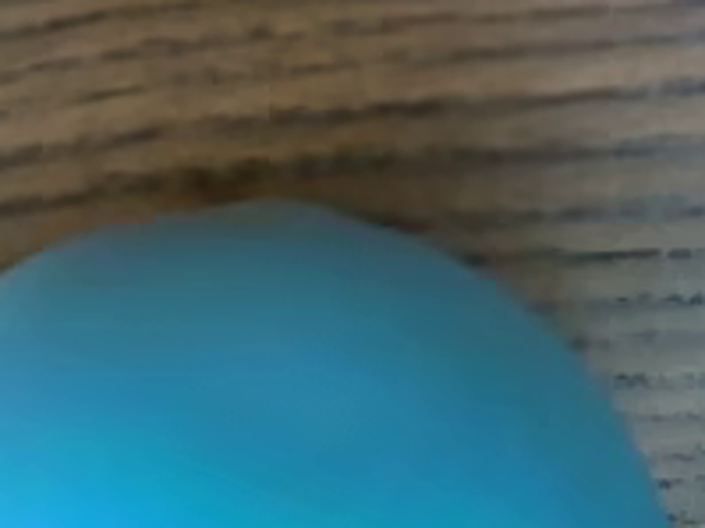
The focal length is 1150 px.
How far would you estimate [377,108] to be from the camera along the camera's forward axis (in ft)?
0.287

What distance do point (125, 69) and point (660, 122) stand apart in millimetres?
39

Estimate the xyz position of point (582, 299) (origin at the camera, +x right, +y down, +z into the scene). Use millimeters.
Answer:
(17, 3, 94)

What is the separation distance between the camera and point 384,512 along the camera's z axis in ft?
0.178

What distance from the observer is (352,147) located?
8.8 cm

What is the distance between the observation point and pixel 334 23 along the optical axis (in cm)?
8.5

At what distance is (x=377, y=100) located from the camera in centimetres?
8.7

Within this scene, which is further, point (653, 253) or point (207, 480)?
point (653, 253)

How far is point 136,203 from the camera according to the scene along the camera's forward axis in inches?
3.42

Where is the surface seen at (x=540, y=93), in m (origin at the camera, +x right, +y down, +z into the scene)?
(0.013, -0.012, 0.089)

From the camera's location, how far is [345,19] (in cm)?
8.5

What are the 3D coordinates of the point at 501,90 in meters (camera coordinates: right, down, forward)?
(0.010, -0.012, 0.088)

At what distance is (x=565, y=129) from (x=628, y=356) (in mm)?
20

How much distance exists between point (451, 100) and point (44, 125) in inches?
1.17

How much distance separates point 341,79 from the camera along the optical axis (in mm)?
86

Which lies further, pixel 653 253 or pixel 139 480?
pixel 653 253

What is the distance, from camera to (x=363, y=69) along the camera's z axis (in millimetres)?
86
